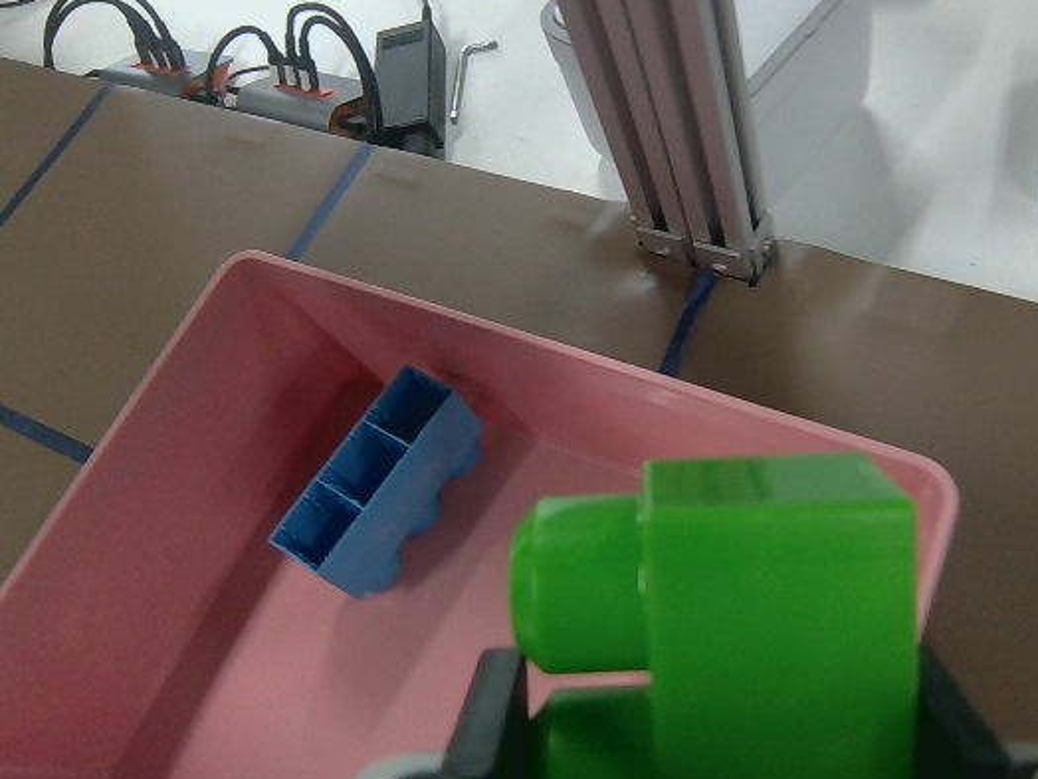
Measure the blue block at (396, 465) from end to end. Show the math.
True span ~ 9.5 cm
Edges: (321, 575), (449, 389)
Apparent span = sqrt((449 - 321)**2 + (575 - 389)**2) = 226 px
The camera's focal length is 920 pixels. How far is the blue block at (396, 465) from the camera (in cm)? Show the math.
Depth = focal length * true span / apparent span = 920 * 9.5 / 226 = 38.7 cm
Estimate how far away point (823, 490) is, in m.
0.136
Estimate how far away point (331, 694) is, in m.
0.415
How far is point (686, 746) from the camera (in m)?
0.132
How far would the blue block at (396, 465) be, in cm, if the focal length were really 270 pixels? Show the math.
Depth = focal length * true span / apparent span = 270 * 9.5 / 226 = 11.3 cm
